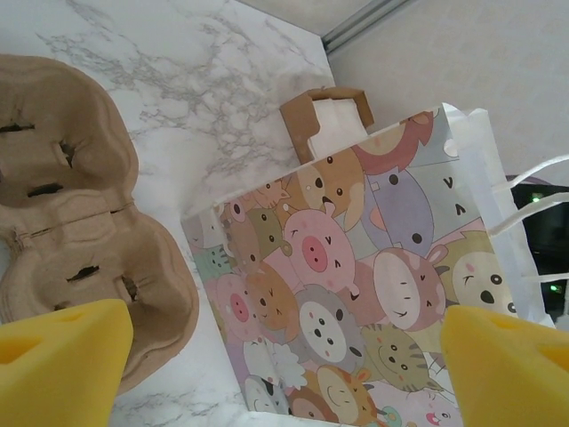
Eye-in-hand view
(1) From the camera's point of view, is the carrier at (81,223) or the spot at pixel (299,298) farther away?
Solution: spot at pixel (299,298)
(2) Check whether the spot at pixel (567,261) lies at a greater depth than the cartoon-animal paper bag at (356,268).
Solution: yep
(3) The spot at pixel (299,298) is how far from the cartoon-animal paper bag at (356,268) in mm?
Solution: 62
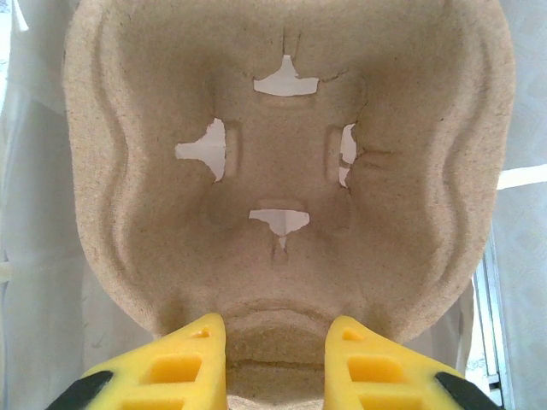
(4) From the camera's point of view, is the spot at pixel (174,82) or the pulp cup carrier at (282,171) farther away?
Solution: pulp cup carrier at (282,171)
(5) Check whether the spot at pixel (138,272) lies at a greater depth than the spot at pixel (119,366).
Solution: yep
(6) The pulp cup carrier at (282,171) is how far from the spot at pixel (174,82) in mm?
Solution: 49
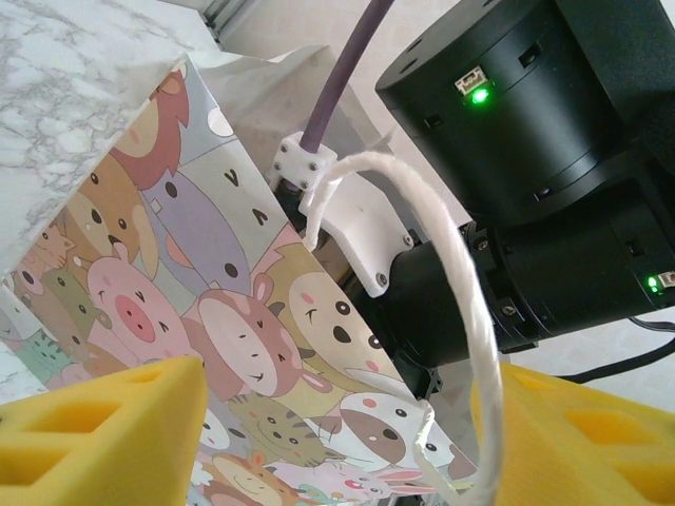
(7) From the camera's point of view, is the printed bag wall at (264,348) or the spot at pixel (148,355) farther away?
Solution: spot at pixel (148,355)
(8) Check whether the spot at pixel (103,338) lies at a greater depth than the spot at pixel (561,141).
Solution: yep
(9) The printed bag wall at (264,348) is how far from the spot at pixel (440,450) in mm?
Solution: 80
